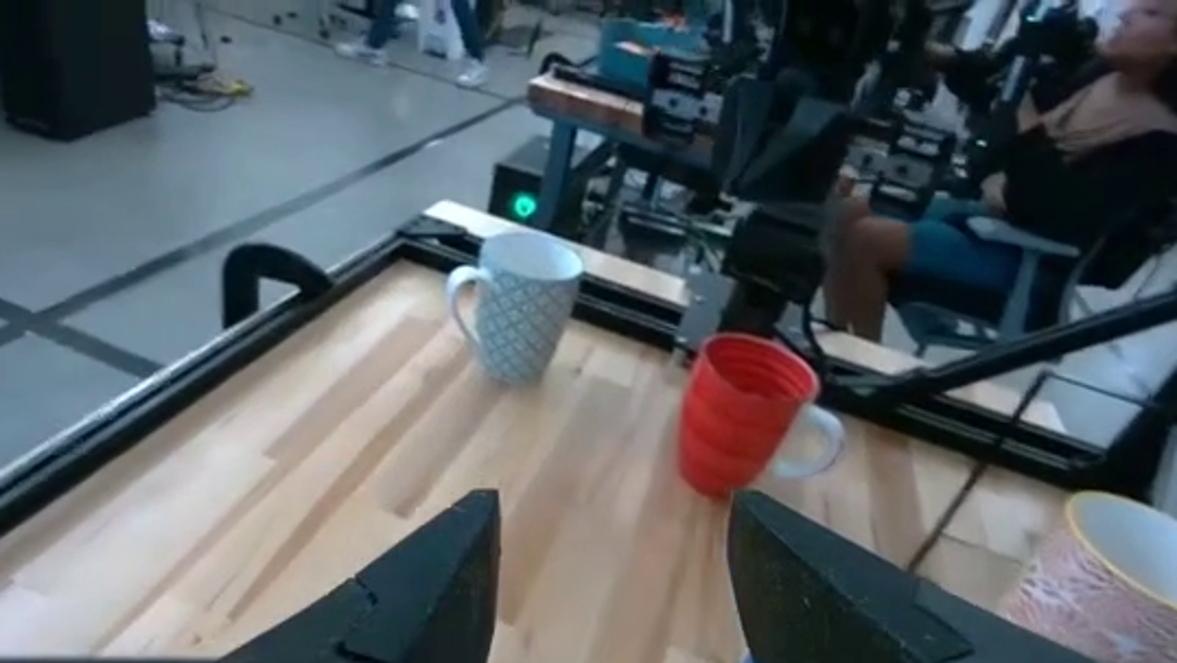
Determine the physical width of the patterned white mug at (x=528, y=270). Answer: 9.9 cm.
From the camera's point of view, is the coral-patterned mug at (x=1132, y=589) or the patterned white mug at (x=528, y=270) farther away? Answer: The patterned white mug.
